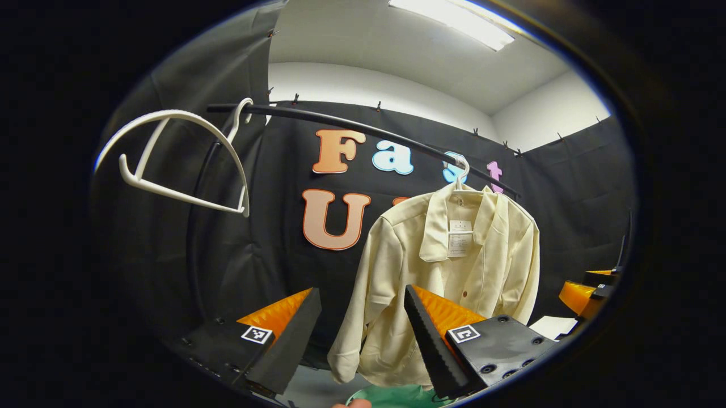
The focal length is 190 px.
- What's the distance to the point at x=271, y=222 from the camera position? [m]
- 0.829 m
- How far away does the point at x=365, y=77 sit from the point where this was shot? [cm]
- 145.6 cm
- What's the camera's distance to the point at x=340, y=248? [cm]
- 84.3 cm
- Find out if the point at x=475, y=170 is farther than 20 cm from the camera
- yes
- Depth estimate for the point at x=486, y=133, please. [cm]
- 179.0 cm
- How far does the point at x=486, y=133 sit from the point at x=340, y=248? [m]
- 2.363 m
